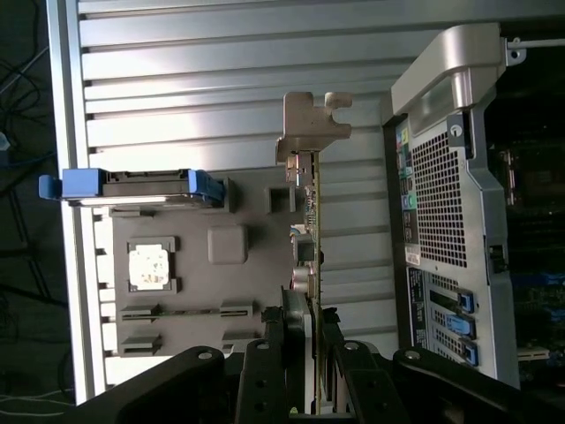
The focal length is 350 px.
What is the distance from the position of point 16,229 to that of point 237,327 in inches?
49.35

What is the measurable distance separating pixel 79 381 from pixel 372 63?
0.509 meters

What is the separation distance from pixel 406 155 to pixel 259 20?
23.4cm

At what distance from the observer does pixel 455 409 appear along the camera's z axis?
0.296ft

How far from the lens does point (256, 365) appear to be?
0.317 ft

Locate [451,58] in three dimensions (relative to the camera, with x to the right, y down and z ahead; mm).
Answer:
(122, -114, 248)

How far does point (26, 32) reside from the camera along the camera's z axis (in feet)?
4.170

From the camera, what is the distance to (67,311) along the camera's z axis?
49.13 inches

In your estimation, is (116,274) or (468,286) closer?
(468,286)

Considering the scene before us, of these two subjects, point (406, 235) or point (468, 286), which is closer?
point (468, 286)

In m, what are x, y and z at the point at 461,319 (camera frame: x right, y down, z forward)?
(0.142, 0.081, 0.273)

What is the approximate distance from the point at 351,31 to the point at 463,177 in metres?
0.246

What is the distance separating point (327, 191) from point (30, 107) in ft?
4.421

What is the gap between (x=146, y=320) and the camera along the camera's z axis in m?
0.375

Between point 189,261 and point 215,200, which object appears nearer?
point 215,200

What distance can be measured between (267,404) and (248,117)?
0.369 metres

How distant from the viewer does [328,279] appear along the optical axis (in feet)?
1.338

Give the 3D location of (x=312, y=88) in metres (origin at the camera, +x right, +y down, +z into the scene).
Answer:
(0.037, -0.150, 0.409)

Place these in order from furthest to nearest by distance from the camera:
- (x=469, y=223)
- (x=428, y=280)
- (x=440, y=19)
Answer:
1. (x=440, y=19)
2. (x=428, y=280)
3. (x=469, y=223)

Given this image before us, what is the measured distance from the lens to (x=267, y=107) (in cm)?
40.9

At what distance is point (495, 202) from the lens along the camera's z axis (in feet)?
0.793

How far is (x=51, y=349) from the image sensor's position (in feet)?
4.114

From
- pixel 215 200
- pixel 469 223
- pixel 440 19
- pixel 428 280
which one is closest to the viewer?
pixel 469 223
